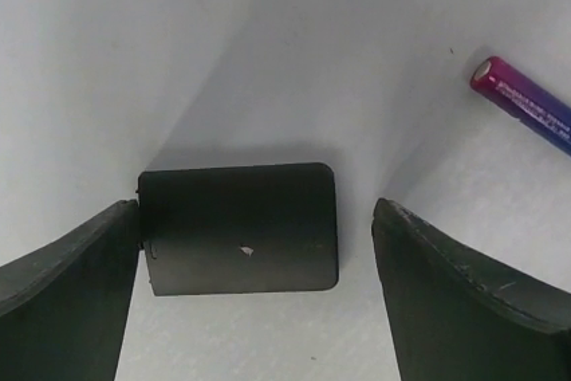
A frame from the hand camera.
Measured across, the small dark cylindrical battery near x=251, y=230 comes to 0.037 m.
Taking its longest dimension, the small dark cylindrical battery near x=251, y=230 measures about 0.055 m.
A straight line from the small dark cylindrical battery near x=251, y=230 to the blue-purple battery near x=496, y=79 would be 0.076 m long.
